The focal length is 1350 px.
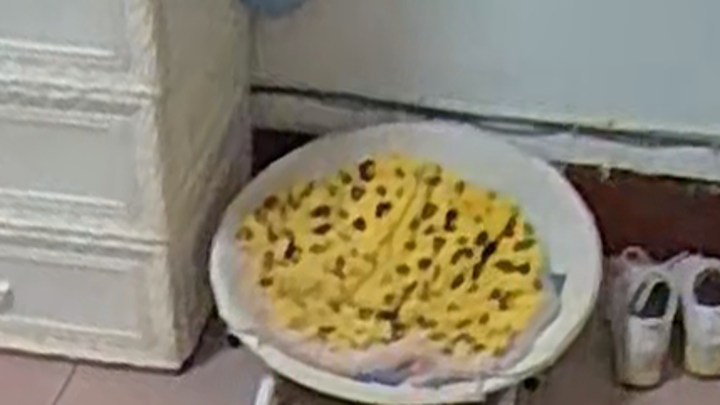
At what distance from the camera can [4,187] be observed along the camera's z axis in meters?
1.544

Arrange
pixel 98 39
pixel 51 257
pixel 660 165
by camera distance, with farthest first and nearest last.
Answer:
pixel 660 165 → pixel 51 257 → pixel 98 39

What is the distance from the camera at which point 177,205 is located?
174.5 centimetres

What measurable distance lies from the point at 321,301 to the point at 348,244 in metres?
0.101

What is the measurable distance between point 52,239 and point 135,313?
5.03 inches

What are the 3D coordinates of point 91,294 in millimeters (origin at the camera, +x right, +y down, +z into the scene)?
(-316, 109, 1596)

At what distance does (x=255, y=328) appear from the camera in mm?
1507

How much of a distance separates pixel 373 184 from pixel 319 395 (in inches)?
12.95

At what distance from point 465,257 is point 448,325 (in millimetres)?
118

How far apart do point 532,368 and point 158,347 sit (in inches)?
17.60

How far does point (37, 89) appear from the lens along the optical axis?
146.1 centimetres

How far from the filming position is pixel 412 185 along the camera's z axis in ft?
5.506

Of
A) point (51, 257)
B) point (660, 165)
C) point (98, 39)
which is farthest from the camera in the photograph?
point (660, 165)

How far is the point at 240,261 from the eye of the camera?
149.2cm

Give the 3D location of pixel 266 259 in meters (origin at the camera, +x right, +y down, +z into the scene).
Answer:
(-0.111, 0.068, 1.596)

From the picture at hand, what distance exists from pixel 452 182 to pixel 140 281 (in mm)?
400

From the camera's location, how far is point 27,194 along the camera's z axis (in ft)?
5.054

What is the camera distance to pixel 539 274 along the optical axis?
1587 millimetres

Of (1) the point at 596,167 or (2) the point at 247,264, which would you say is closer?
(2) the point at 247,264

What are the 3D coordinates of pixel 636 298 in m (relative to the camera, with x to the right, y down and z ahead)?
(0.345, 0.119, 1.662)

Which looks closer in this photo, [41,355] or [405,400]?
[405,400]

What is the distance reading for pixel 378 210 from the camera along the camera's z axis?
1.712 metres
